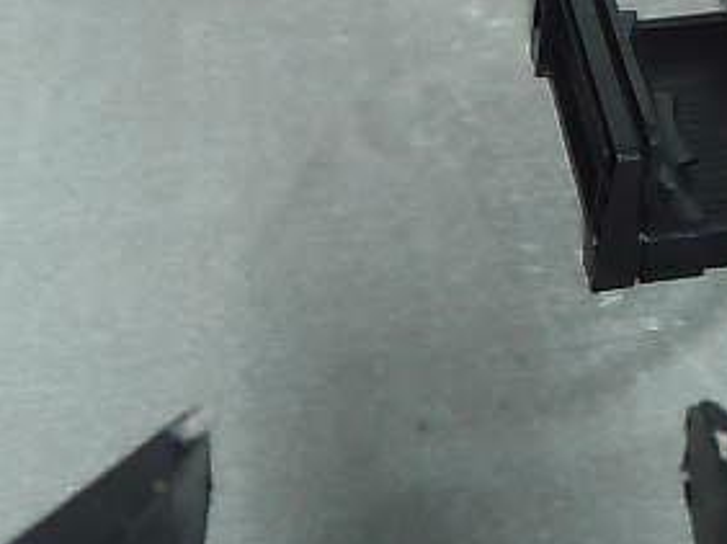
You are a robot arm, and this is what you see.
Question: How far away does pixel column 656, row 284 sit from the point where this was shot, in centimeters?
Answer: About 42.2 centimeters

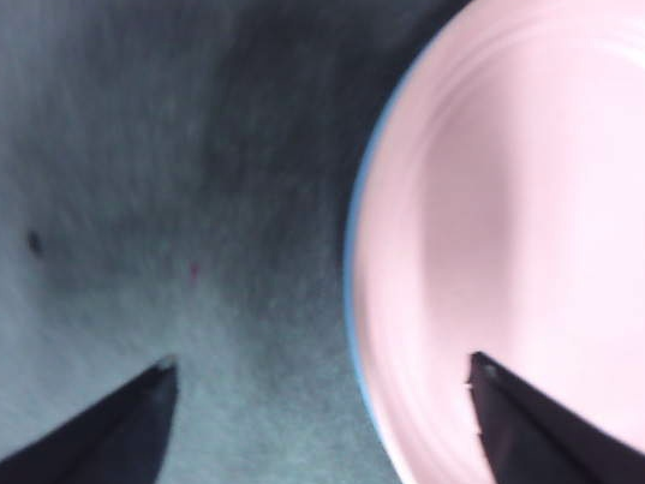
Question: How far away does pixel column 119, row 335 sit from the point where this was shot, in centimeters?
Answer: About 15.7 centimeters

